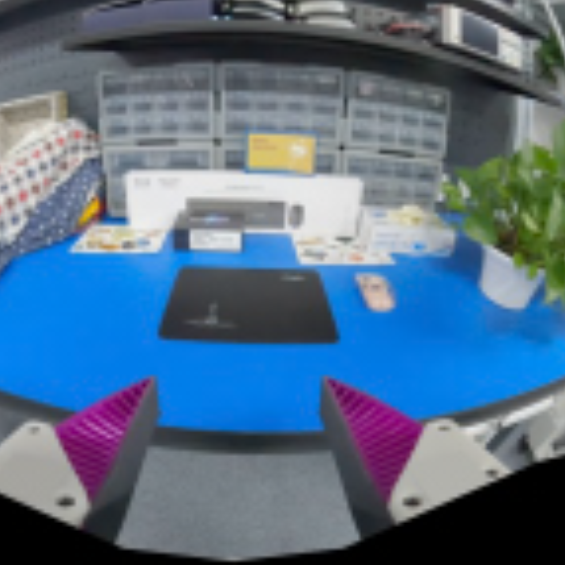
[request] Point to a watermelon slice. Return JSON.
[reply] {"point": null}
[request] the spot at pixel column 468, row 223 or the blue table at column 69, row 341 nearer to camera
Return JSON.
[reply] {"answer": "blue table at column 69, row 341"}
